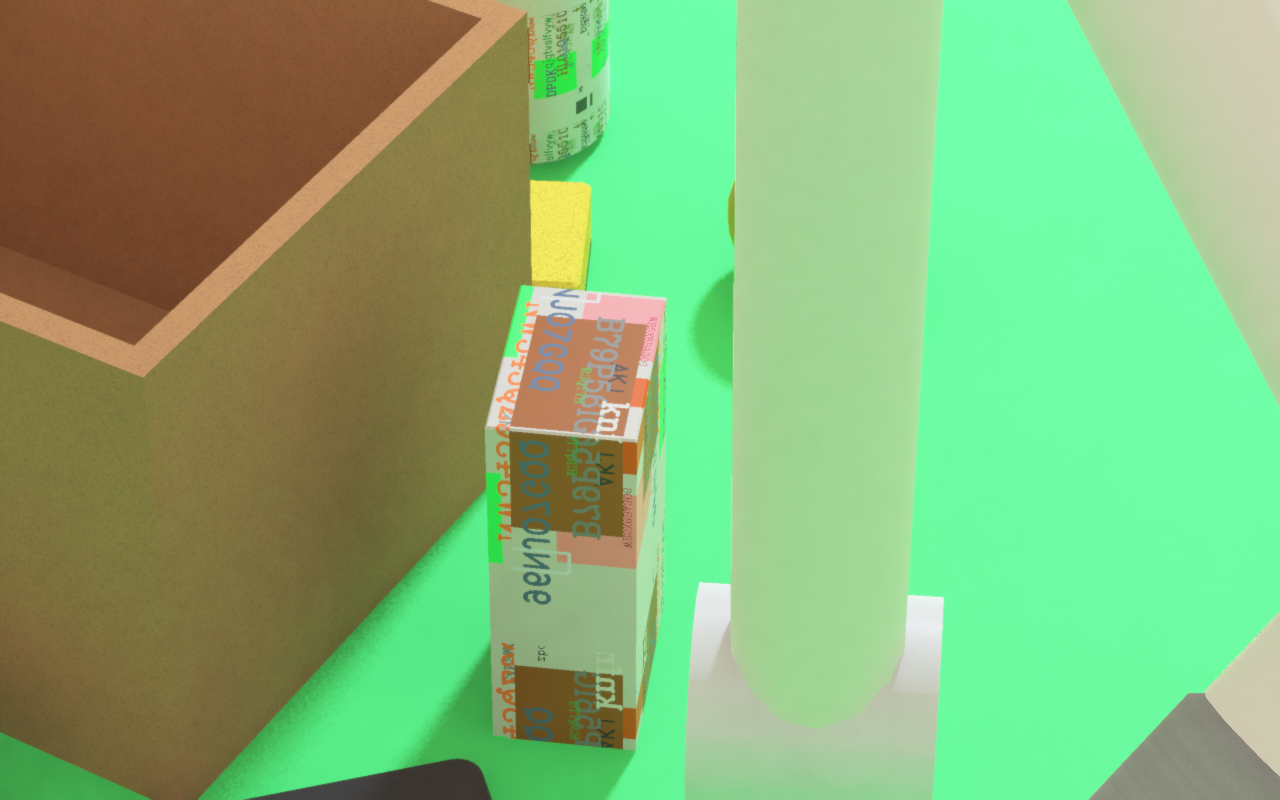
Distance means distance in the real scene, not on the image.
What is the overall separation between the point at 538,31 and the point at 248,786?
1.366 feet

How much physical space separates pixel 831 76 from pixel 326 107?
54.8cm

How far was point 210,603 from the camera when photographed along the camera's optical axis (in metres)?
1.608

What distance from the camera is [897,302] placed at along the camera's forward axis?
4.319 ft

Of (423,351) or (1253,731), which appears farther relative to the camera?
(423,351)

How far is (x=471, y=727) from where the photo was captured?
5.525 feet

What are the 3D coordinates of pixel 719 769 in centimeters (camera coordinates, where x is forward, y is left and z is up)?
(147.4, -2.7, -12.8)

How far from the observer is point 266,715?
5.517 feet

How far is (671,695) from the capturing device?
169.8 cm

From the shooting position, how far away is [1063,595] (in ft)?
5.720

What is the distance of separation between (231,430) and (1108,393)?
0.442 metres

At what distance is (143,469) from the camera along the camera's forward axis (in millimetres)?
1535

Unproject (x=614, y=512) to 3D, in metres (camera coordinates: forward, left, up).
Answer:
(1.594, 0.010, -0.042)

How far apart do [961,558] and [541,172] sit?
31.7 centimetres

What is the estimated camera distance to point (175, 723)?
5.301 feet

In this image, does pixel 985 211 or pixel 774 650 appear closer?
pixel 774 650

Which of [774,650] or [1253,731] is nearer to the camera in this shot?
[1253,731]
